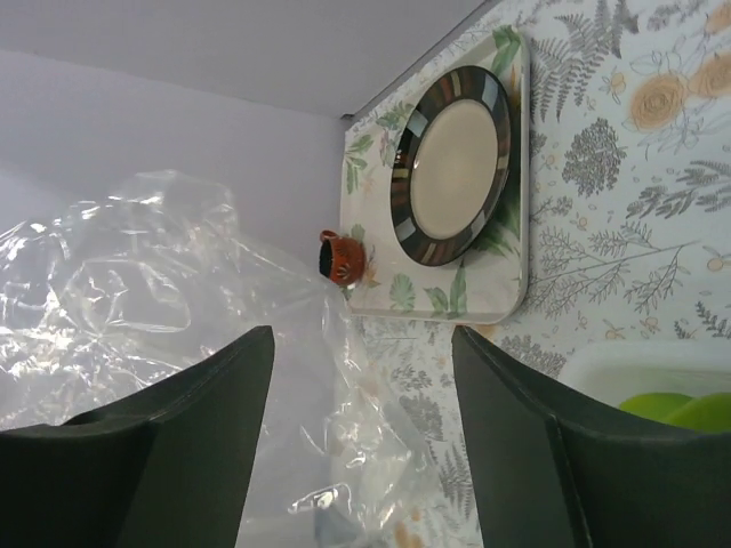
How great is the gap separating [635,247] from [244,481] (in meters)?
0.327

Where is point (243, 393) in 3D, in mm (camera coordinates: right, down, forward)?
(-31, 29, 114)

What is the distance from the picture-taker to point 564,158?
39.7cm

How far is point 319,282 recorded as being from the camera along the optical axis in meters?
0.879

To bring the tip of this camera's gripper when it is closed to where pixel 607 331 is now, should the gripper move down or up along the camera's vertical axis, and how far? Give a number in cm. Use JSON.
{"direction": "down", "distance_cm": 2.2}

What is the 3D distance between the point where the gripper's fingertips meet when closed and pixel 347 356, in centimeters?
66.1

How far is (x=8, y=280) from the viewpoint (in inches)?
26.40

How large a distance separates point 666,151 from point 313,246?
2.124 feet

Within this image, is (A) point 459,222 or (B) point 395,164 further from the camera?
(B) point 395,164

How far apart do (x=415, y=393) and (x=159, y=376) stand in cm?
43.9

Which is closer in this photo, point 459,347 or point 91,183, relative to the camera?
point 459,347

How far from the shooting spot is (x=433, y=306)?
1.827 ft

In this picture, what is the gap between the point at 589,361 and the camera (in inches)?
9.61

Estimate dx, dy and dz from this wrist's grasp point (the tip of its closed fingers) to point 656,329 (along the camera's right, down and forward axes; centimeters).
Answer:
(20.7, 1.7, 16.6)

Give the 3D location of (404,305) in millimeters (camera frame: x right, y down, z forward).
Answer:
(54, 36, 620)

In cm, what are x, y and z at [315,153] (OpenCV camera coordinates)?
(-10.0, -25.0, 89.2)

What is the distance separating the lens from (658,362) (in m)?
0.212

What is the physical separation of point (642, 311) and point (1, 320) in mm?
825

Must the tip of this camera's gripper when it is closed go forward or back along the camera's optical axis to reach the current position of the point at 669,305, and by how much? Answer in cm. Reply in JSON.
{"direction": "forward", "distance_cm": 15.9}

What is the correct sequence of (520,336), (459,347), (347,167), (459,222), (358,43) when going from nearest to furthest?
(459,347), (520,336), (459,222), (358,43), (347,167)

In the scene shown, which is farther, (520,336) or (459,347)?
(520,336)

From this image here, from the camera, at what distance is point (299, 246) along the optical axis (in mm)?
870

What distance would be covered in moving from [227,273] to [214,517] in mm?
752

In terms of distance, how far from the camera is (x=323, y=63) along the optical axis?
68.0cm

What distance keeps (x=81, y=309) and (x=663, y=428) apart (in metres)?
0.812

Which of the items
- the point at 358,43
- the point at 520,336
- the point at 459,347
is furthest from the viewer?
the point at 358,43

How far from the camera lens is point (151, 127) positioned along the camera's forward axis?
30.12 inches
